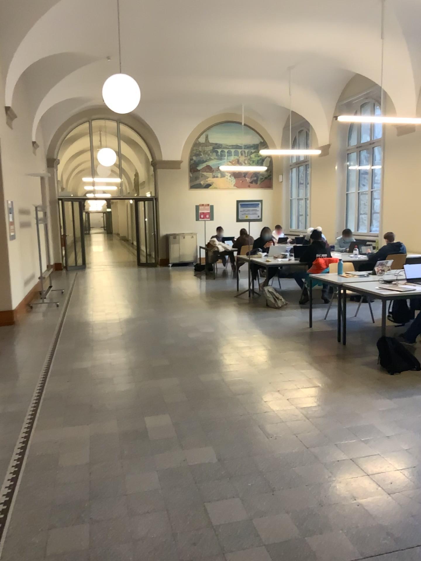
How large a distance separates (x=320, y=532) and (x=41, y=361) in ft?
11.4

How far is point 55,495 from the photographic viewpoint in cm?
261

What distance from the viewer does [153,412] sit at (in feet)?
12.1

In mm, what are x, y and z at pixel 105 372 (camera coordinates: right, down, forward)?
(-1021, 961, 4578)

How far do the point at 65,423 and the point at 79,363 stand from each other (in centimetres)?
135

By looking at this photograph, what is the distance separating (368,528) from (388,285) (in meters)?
2.97

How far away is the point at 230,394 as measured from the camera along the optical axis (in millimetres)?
4012

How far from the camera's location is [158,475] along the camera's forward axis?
278 centimetres

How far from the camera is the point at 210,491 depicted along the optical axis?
8.56 ft

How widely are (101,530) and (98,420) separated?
1.27 m

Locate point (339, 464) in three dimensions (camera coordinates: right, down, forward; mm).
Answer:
(797, 1165, 2863)

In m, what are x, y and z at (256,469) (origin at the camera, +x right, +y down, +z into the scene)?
(0.28, 1.17, 2.82)

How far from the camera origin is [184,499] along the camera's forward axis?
2.54 m

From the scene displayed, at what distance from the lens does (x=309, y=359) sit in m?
4.89

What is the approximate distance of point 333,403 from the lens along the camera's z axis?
3.79 m

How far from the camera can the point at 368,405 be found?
373 centimetres
